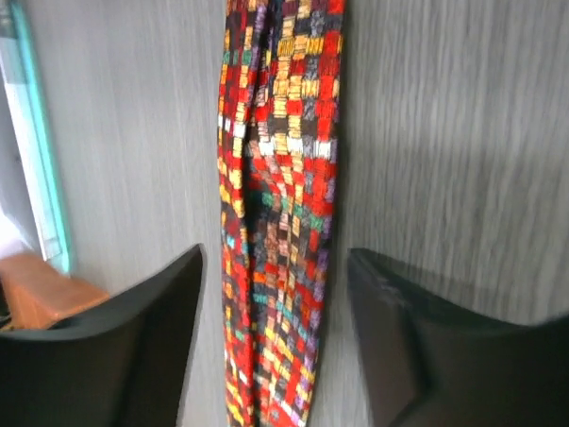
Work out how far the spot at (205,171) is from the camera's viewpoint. 21.2 centimeters.
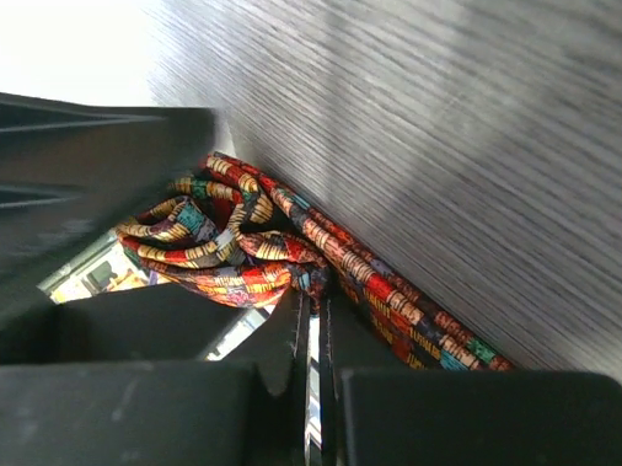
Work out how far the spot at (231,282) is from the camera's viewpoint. 13.3 centimeters.
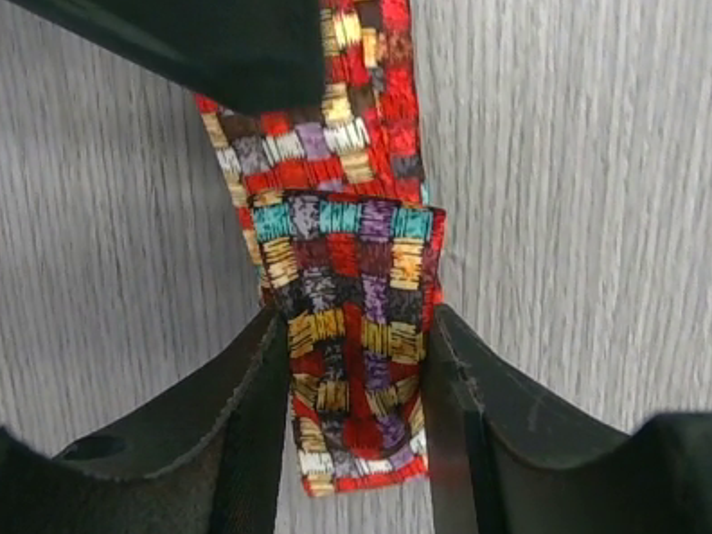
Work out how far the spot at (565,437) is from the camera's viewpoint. 7.7 centimeters.
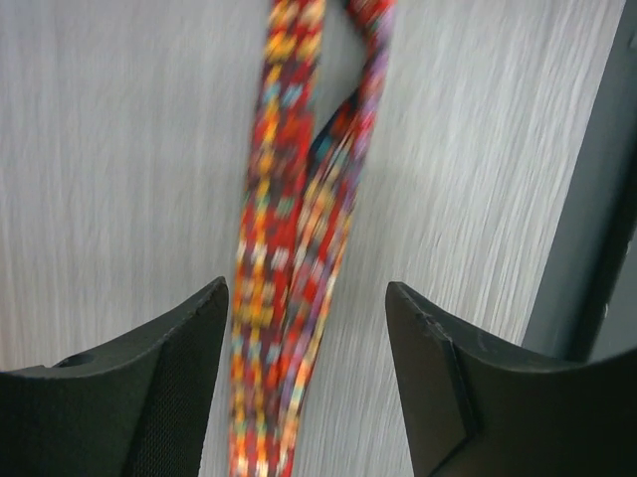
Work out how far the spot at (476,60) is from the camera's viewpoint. 19.5 centimeters.
